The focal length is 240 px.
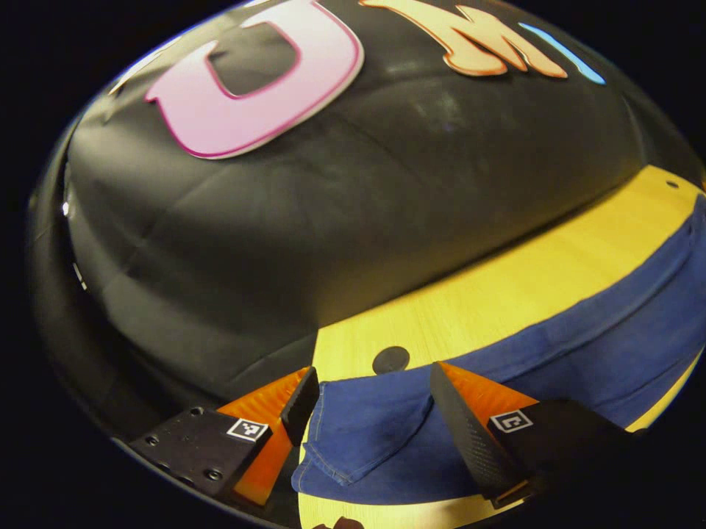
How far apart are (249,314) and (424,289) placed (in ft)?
1.128

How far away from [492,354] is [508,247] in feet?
0.823

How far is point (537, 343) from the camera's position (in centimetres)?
17.8

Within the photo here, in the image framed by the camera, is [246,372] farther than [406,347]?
Yes

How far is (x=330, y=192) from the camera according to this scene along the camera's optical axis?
1.053 feet

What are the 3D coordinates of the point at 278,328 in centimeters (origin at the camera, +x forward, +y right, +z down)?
(45.8, -15.7, 14.9)

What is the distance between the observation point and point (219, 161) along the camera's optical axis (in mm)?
280

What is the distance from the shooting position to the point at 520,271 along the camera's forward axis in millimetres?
296

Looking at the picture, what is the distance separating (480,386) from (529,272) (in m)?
0.279

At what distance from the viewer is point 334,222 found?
0.347 meters

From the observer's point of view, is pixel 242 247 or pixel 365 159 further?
pixel 242 247

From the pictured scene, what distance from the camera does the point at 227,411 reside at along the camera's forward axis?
0.076 meters

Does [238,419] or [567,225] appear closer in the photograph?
[238,419]

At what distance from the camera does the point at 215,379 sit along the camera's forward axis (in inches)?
18.68

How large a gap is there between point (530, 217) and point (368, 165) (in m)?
0.322

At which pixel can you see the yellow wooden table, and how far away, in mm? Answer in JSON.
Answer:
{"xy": [490, 294], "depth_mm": 295}

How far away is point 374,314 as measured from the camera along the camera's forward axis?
40.8cm

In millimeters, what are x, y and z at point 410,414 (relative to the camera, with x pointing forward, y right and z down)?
(189, 56, 175)
